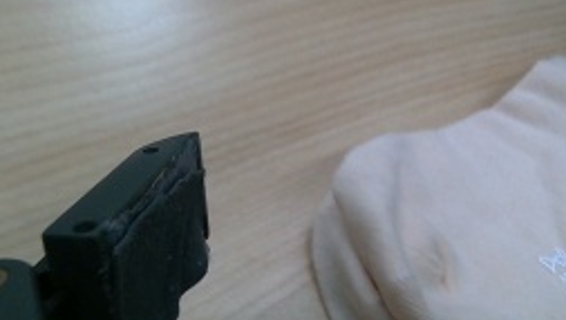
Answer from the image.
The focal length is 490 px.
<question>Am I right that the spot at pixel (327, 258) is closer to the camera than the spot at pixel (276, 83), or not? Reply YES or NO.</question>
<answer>YES</answer>
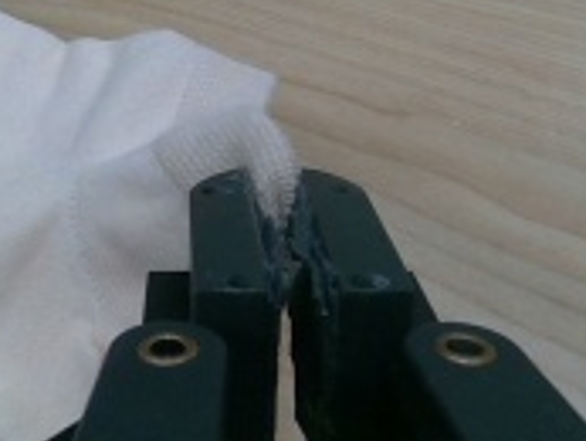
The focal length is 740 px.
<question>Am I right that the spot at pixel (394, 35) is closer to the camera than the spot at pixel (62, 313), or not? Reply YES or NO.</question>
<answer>NO</answer>
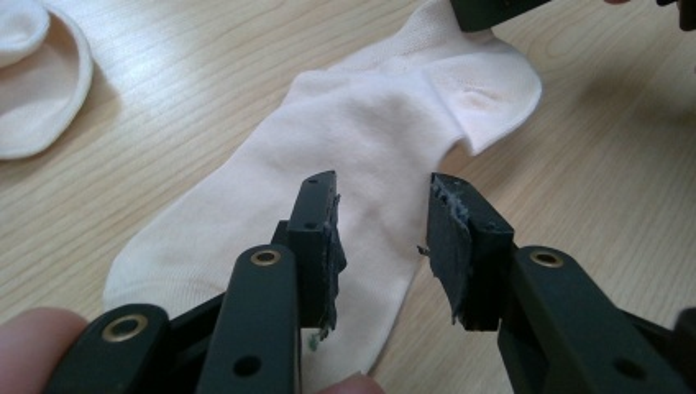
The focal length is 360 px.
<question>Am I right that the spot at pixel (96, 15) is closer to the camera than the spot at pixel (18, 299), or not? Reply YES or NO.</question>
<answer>NO</answer>
